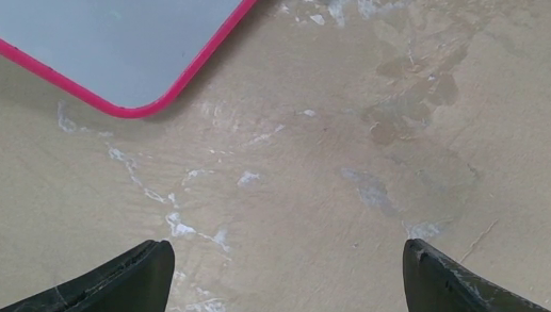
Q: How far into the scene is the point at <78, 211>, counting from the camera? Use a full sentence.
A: Along the camera's viewing axis, the point at <78, 211> is 271 millimeters out.
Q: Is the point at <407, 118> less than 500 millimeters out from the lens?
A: yep
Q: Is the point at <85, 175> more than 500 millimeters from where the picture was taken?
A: nope
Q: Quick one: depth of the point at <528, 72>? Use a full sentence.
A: The camera depth at the point at <528, 72> is 256 millimeters.
